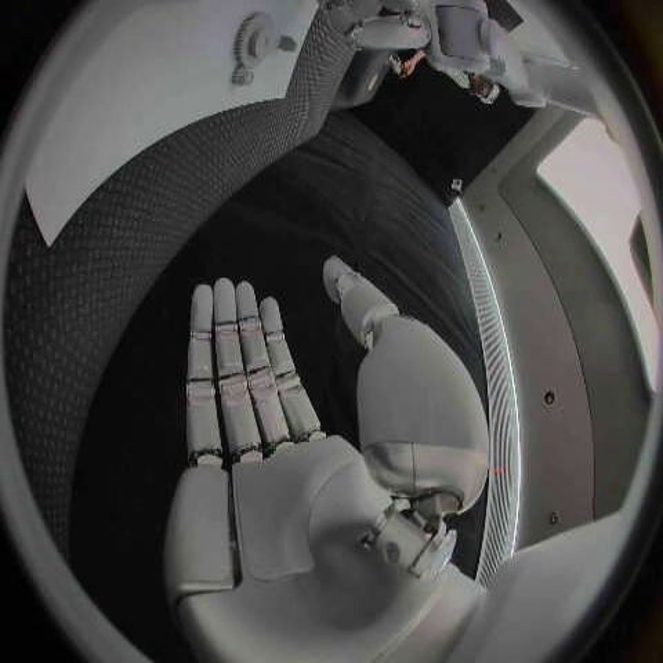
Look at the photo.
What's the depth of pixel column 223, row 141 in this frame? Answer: 0.184 m
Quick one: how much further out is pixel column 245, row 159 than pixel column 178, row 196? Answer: 0.101 m
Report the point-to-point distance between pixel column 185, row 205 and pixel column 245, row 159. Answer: 0.146 m
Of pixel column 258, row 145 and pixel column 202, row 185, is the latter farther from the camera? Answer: Nope
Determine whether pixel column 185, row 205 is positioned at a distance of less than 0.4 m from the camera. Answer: Yep
